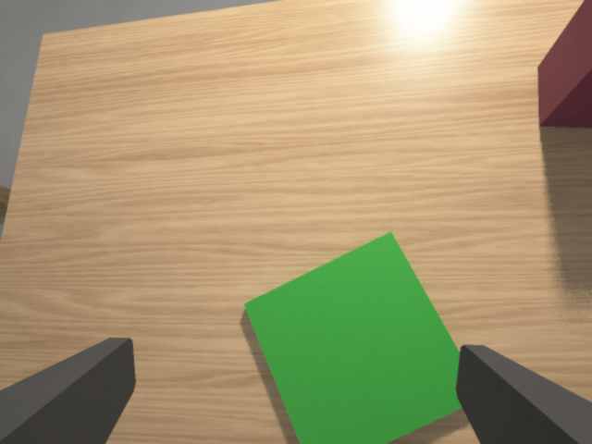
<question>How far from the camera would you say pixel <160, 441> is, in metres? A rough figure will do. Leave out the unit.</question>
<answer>0.22</answer>
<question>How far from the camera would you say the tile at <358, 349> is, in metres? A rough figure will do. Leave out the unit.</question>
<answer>0.21</answer>
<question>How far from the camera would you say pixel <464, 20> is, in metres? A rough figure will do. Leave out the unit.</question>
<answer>0.25</answer>
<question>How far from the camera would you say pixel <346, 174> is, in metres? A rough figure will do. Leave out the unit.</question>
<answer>0.24</answer>
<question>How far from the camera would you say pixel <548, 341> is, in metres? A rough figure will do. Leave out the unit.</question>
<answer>0.20</answer>
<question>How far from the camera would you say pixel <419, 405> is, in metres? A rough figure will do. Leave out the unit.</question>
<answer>0.19</answer>
